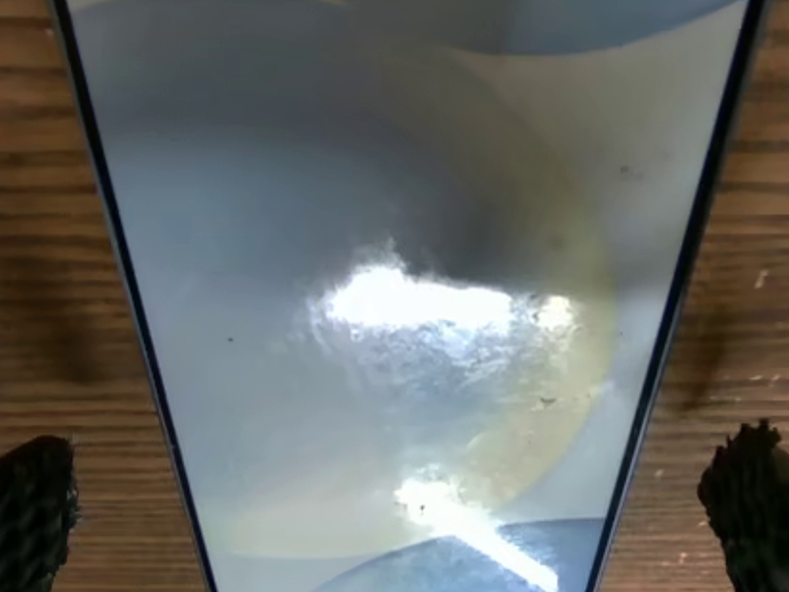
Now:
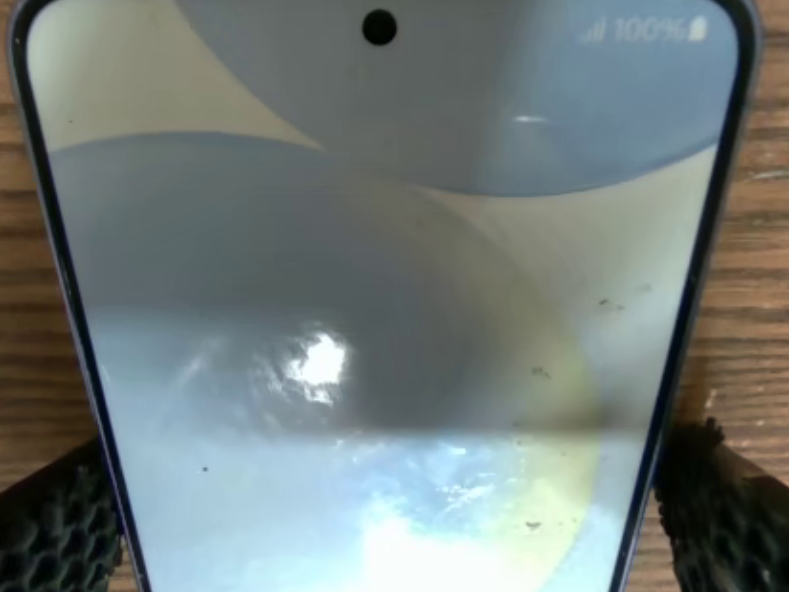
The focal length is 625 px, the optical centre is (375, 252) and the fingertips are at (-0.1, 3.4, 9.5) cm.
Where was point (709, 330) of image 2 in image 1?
[762, 207]
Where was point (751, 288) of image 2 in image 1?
out of view
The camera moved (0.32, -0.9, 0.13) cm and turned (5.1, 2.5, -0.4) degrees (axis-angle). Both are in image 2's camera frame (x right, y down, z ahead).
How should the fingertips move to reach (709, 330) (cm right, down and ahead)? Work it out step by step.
In image 1: (762, 207)
Lens distortion: small
With the camera's turn undone = (762, 207) rotated by (-5.1, -2.5, 0.4) degrees = (725, 266)
Disparity in y = 266 - 330 = -64 px
Pixels from centre = 266 - 252 = 14 px
Depth = (focal length × move down - pixels from centre × move ahead) / disparity = (625 × (-0.9) - 14 × 0.13) / (-64) = (-562.5 - 1.82) / (-64) = -564.32 / (-64) = 8.8 cm
Right of the camera = (x - centre x) × depth / focal length = (709 - 375) × 8.8 / 625 = 4.7 cm
Down from the camera = (y - centre y) × depth / focal length = (330 - 252) × 8.8 / 625 = 1.1 cm
Offset = (right, down, depth) - fingertips = (4.7, 1.1, 8.8) - (-0.1, 3.4, 9.5) = (4.8, -2.3, -0.7) cm
Would the fingertips close on that exact spot? no
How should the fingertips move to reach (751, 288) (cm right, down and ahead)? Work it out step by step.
In image 1: out of view, so can't triangulate
Estimated depth ≈ 8.2 cm
Right of the camera = (x - centre x) × depth / focal length = (751 - 375) × 8.2 / 625 = 4.9 cm
Down from the camera = (y - centre y) × depth / focal length = (288 - 252) × 8.2 / 625 = 0.5 cm
Offset = (right, down, depth) - fingertips = (4.9, 0.5, 8.2) - (-0.1, 3.4, 9.5) = (5.0, -2.9, -1.3) cm
Would the fingertips close on that exact spot? no
